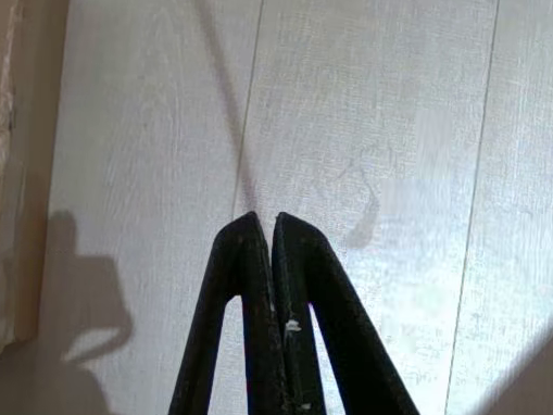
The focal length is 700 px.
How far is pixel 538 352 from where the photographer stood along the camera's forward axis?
608 millimetres

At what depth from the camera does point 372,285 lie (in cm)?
59.8

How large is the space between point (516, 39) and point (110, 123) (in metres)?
0.351

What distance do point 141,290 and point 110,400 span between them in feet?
0.319

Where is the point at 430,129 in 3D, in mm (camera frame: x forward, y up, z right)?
(612, 65, 128)

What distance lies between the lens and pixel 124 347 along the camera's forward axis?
578mm

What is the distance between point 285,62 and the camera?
605 mm

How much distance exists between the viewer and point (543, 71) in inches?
24.53

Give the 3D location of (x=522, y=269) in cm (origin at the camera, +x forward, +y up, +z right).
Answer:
(61.1, -5.4, 20.6)

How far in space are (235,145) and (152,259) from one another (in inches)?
4.70

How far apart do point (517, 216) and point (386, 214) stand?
0.112m

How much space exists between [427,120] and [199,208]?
0.207 metres

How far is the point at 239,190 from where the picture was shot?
596mm

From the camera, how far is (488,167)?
2.015 ft

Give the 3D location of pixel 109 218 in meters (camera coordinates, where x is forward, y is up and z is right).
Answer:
(0.585, -0.010, -0.143)

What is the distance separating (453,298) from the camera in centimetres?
60.5

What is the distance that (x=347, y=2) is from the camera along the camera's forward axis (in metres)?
0.613

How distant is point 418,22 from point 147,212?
11.04 inches
